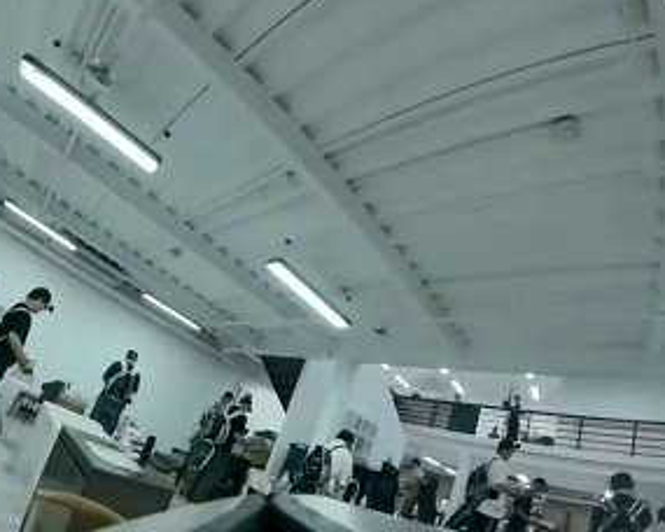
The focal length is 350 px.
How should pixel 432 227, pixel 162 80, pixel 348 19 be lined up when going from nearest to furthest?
pixel 348 19 < pixel 162 80 < pixel 432 227

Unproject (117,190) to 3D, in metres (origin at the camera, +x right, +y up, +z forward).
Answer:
(-1.966, 0.777, 2.930)

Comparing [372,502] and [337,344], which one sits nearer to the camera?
[372,502]

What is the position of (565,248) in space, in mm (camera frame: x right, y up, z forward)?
(1579, 157, 2271)

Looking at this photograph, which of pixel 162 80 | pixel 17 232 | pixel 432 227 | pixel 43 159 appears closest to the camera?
pixel 162 80

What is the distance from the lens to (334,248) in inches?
122.13

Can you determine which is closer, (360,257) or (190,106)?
(190,106)

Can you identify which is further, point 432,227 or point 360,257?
point 360,257

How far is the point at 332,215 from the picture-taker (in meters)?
2.739

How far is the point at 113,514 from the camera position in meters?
0.893

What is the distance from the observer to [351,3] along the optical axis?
145.1 centimetres

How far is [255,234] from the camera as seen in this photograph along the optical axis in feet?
10.650

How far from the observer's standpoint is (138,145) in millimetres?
2115

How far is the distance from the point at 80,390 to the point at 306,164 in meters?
4.080

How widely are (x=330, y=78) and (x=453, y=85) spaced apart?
61.4 centimetres

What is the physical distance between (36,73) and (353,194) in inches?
87.48

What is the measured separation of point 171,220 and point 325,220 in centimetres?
162.6

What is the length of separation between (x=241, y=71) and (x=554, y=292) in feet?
8.776

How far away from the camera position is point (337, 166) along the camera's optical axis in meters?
2.317

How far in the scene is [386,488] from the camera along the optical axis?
377.4cm

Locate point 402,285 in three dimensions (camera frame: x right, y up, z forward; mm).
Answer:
(568, -153, 2884)

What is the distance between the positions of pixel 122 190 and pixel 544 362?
4.664 meters

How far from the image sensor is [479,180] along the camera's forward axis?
6.852 ft
